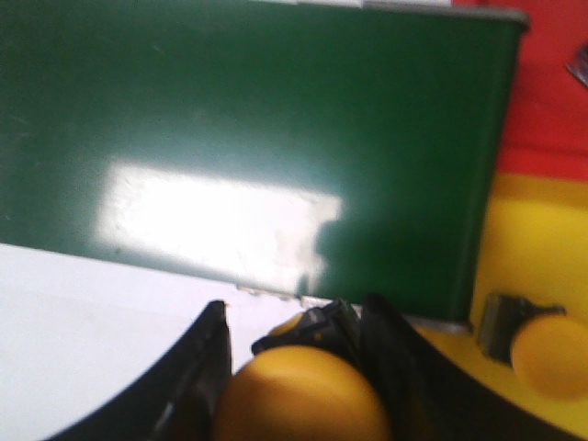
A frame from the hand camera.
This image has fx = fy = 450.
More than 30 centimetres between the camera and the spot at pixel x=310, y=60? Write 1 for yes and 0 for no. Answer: 0
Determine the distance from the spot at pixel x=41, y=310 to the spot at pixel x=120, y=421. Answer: about 28.9 centimetres
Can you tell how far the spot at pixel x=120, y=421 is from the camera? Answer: about 6.6 centimetres
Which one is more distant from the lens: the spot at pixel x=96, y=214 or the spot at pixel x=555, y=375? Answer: the spot at pixel x=96, y=214
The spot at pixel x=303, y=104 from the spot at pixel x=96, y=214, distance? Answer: about 12.0 centimetres
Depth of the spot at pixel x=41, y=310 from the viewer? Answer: about 31.2 centimetres
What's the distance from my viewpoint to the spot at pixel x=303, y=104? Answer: about 22.3 centimetres
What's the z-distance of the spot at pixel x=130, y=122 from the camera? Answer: about 23.6 centimetres
